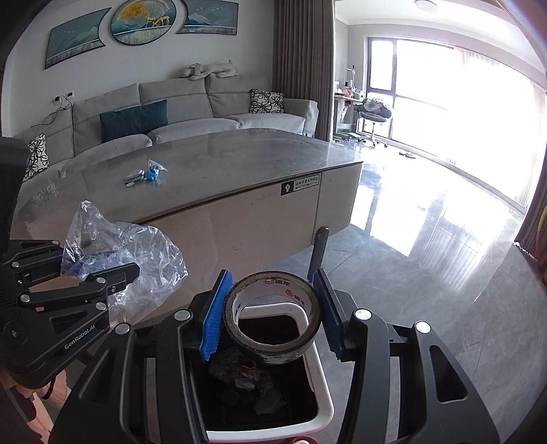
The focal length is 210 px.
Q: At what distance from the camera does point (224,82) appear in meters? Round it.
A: 1.86
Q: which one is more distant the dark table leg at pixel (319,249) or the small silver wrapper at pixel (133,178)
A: dark table leg
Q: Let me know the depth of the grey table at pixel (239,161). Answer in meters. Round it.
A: 0.50
